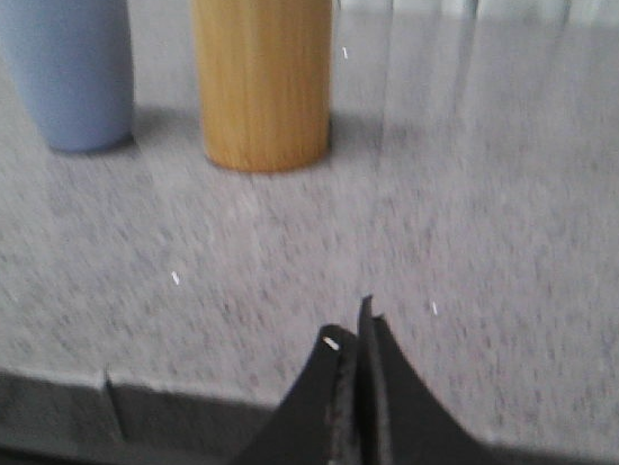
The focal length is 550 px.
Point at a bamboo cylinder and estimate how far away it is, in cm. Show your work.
Pixel: (260, 63)
Edge pixels: (197, 64), (330, 64)
Size in pixels = 330 - 197 = 133 px
Physical size ~ 7.4 cm
Depth = focal length * physical size / size in pixels = 550 * 7.4 / 133 = 30.6 cm
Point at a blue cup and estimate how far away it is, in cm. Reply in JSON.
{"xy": [65, 63], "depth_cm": 31.0}
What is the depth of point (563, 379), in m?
0.20
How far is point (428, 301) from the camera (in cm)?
23.9
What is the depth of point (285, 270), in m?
0.26
